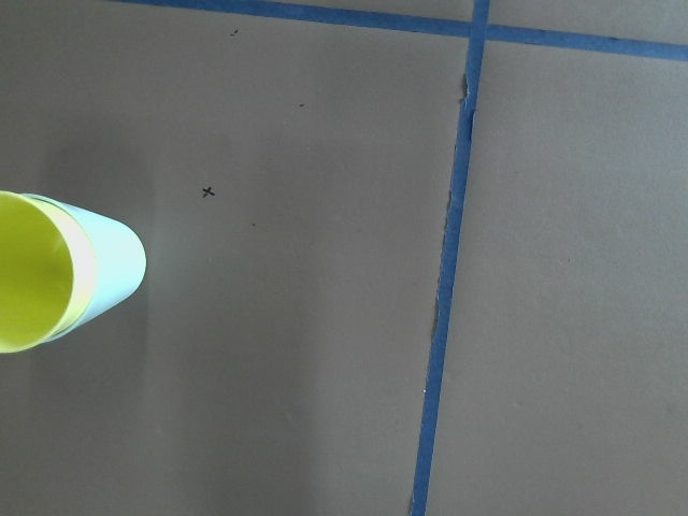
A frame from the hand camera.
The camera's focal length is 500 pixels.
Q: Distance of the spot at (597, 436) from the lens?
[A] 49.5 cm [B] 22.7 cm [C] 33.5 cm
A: C
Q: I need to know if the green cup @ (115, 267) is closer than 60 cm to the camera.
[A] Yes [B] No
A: A
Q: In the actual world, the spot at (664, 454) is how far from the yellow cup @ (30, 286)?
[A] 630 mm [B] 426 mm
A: B
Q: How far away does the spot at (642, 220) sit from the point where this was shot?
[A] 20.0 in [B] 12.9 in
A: B
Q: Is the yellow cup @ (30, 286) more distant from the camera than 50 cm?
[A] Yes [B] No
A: B
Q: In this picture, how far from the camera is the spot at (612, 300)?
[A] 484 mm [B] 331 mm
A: B
